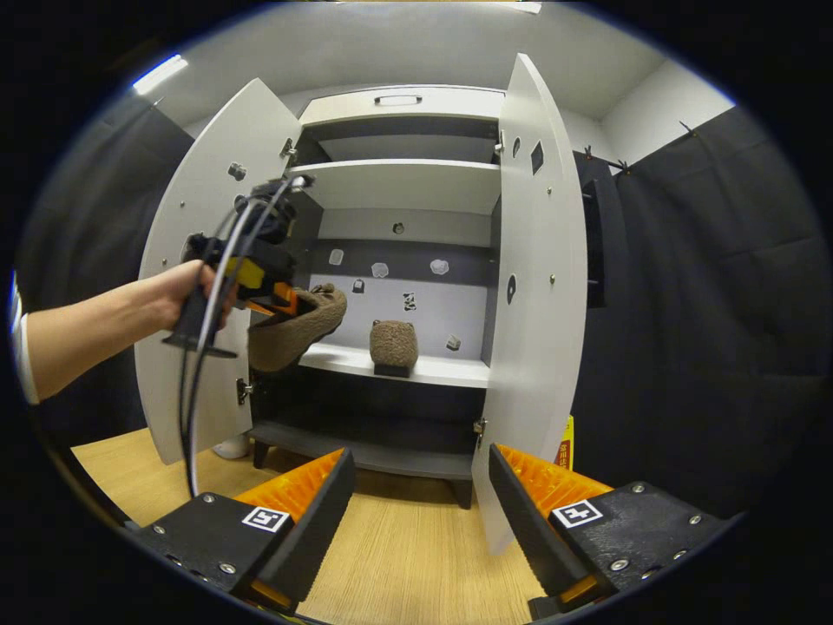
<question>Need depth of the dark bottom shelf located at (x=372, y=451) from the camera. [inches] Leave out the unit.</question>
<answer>18.1</answer>
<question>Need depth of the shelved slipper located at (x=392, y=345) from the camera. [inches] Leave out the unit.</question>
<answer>15.6</answer>
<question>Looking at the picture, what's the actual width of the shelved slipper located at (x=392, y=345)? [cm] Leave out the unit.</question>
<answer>7.0</answer>
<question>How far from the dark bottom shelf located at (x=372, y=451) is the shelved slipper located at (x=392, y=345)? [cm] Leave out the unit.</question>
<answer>25.4</answer>
